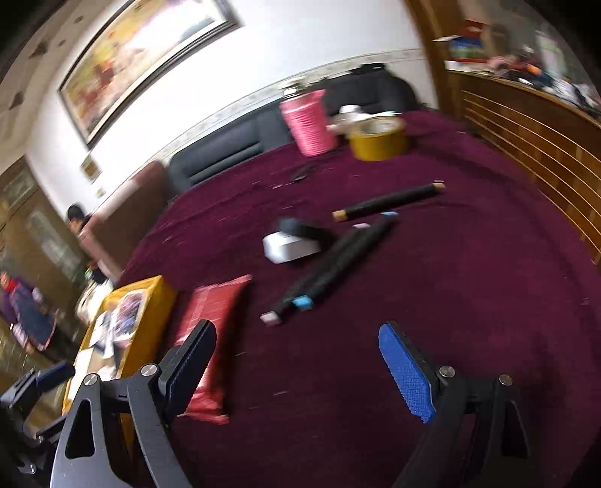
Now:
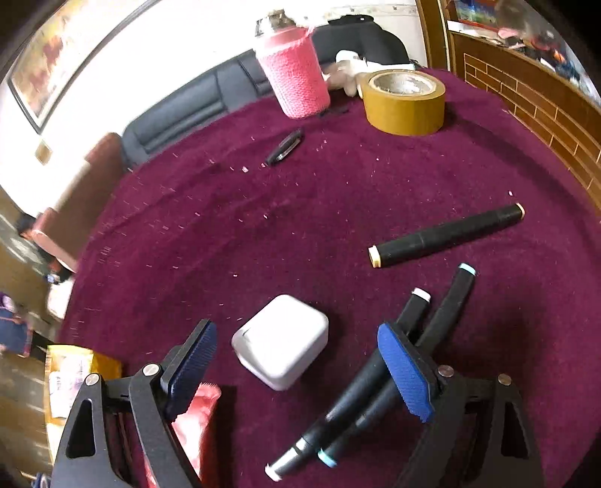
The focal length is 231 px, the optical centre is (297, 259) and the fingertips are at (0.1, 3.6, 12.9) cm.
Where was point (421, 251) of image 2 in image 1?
[368, 209]
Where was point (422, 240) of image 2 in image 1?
[368, 204]
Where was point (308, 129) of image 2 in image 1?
[318, 162]
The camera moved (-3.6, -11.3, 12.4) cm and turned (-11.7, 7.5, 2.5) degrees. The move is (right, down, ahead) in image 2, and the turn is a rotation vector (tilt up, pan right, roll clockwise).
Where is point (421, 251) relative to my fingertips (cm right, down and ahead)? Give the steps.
Same point in image 1: (368, 209)
Lens distortion: significant, but it mostly cancels in the depth
Without the rotation = (368, 209) rotated by (11.7, -7.5, -2.5) degrees = (336, 156)
Parallax in y = 156 − 251 = -95 px
Pixels from centre = 156 − 259 = -103 px
Depth = (focal length × move down − pixels from centre × move ahead) ÷ parallax = (231 × (-11.3) − (-103) × 12.4) ÷ (-95) = (-2610.3 − (-1277.2)) ÷ (-95) = -1333.1 ÷ (-95) = 14.0 cm
Right of the camera ≈ 8.4 cm
Down from the camera ≈ -0.5 cm
From the fingertips = (right, down, depth) − fingertips = (8.4, -0.5, 14.0) − (0.1, 3.6, 12.9) = (8.3, -4.1, 1.1) cm
Between the fingers? no
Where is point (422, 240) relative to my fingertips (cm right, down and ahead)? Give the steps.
Same point in image 1: (368, 204)
Lens distortion: significant, but it mostly cancels in the depth
Without the rotation = (368, 204) rotated by (11.7, -7.5, -2.5) degrees = (336, 151)
Parallax in y = 151 − 240 = -89 px
Pixels from centre = 151 − 259 = -108 px
Depth = (focal length × move down − pixels from centre × move ahead) ÷ parallax = (231 × (-11.3) − (-108) × 12.4) ÷ (-89) = (-2610.3 − (-1339.2)) ÷ (-89) = -1271.1 ÷ (-89) = 14.3 cm
Right of the camera ≈ 8.7 cm
Down from the camera ≈ -1.3 cm
From the fingertips = (right, down, depth) − fingertips = (8.7, -1.3, 14.3) − (0.1, 3.6, 12.9) = (8.6, -4.9, 1.4) cm
Between the fingers? no
